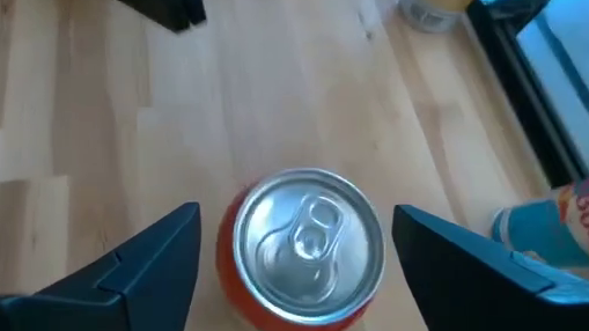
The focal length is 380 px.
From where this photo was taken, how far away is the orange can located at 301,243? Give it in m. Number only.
0.130
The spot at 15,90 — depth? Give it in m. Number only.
0.256
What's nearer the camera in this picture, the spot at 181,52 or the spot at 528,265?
spot at 528,265
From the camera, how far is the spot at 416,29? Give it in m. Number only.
0.355
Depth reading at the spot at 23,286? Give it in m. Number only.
0.212
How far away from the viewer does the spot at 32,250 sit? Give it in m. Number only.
0.220
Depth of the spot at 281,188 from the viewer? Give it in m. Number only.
0.137
